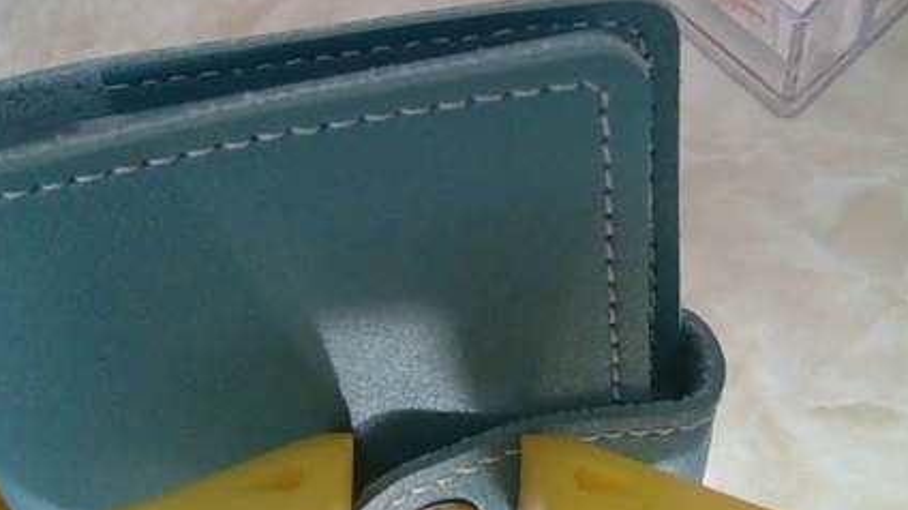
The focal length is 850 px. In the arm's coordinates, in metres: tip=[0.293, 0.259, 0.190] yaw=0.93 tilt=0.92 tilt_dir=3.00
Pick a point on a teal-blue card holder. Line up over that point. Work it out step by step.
Teal-blue card holder: pixel (288, 238)
Spot straight below the gripper: (442, 479)
Error right in the picture ≈ 0.004 m
Error up in the picture ≈ 0.020 m
Picture right, in the arm's axes = (cos(yaw), sin(yaw)) = (cos(0.93), sin(0.93)) = (0.598, 0.802)
Picture up, in the arm's axes = (-sin(yaw), cos(yaw)) = (-0.802, 0.598)
Move = error right × picture right + error up × picture up = 0.004 × (0.598, 0.802) + 0.020 × (-0.802, 0.598) = (-0.014, 0.015) m
Goal = tip + move = (0.293, 0.259) + (-0.014, 0.015) = (0.279, 0.274) m
Distance to move = √((-0.014)² + 0.015²) = 0.021 m
Already lined up (within 0.02 m)? 0.021 ≥ 0.02, so no
